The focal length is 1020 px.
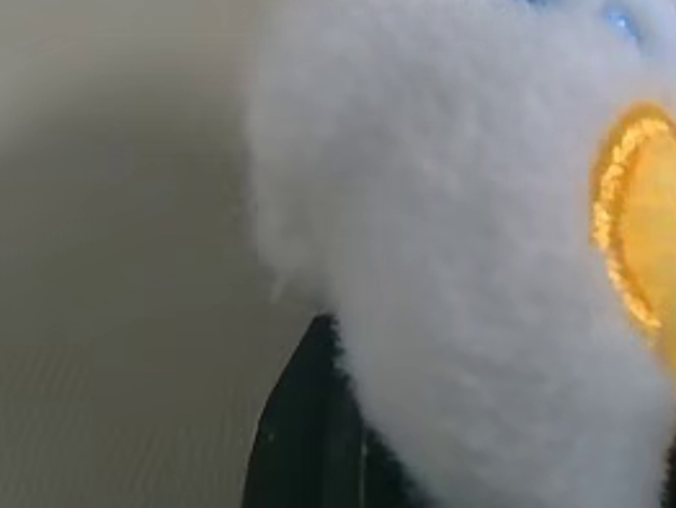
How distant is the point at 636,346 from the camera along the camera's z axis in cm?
5.7

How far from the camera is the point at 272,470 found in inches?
2.75

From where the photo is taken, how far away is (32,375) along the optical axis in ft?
0.350

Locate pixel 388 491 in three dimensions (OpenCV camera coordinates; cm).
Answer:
(0.3, 1.5, 6.5)

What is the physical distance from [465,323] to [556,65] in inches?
0.61

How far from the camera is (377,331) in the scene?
59 millimetres

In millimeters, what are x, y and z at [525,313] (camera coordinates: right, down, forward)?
(10, 3, 55)

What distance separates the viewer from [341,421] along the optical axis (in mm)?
71

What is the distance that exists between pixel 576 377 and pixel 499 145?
0.53 inches

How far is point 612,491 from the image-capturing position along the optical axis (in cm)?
6.0

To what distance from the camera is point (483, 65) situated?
57mm

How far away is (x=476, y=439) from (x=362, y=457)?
0.012m

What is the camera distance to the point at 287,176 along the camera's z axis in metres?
0.064

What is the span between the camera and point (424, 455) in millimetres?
60

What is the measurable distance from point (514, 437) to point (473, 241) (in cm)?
1.1

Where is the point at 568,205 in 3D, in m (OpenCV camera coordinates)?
(0.013, -0.003, 0.055)
